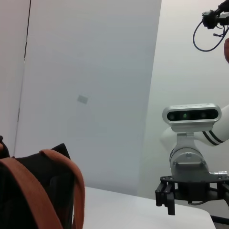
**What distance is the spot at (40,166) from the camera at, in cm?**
32.8 cm

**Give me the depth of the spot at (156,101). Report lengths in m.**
2.060 m

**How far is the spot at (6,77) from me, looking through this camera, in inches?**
32.3 in

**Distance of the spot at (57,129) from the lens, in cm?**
90.4 cm

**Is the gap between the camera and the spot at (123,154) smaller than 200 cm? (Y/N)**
Y

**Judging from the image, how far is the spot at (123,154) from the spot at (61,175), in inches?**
21.9 in

